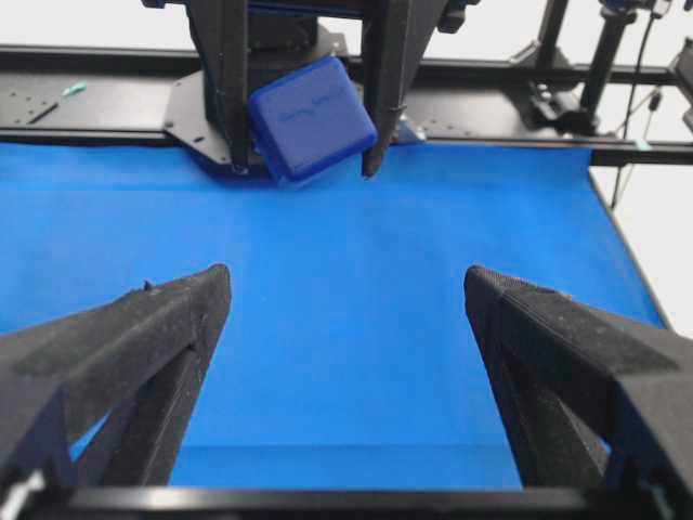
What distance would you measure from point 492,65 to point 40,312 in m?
0.56

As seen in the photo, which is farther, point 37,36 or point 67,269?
point 37,36

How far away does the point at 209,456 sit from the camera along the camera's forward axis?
0.43m

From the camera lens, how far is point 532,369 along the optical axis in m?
0.12

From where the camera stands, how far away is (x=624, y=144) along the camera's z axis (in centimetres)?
68.7

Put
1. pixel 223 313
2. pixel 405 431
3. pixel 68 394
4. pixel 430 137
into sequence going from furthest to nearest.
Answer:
pixel 430 137
pixel 405 431
pixel 223 313
pixel 68 394

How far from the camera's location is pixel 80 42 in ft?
2.68

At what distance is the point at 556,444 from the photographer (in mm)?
127

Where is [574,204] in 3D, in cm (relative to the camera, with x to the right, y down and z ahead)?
(22.2, -4.7, 63.6)

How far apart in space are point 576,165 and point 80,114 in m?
0.49

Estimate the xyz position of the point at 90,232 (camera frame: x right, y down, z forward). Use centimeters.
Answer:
(-20.1, -1.9, 56.6)

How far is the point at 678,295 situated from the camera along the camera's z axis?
557mm

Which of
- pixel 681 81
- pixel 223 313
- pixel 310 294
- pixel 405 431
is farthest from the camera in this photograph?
pixel 681 81

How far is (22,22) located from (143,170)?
0.39 metres

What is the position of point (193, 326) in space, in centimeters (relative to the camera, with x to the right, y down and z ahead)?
(-2.9, 1.4, 14.0)

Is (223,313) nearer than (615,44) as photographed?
Yes

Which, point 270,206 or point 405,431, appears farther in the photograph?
point 270,206

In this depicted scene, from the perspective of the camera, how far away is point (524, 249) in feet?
1.93

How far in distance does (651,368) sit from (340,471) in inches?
13.89

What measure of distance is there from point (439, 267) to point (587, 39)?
50.7 centimetres

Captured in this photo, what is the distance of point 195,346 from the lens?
0.14 metres

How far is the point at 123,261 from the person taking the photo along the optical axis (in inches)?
21.48

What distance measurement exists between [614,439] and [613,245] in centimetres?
54.8
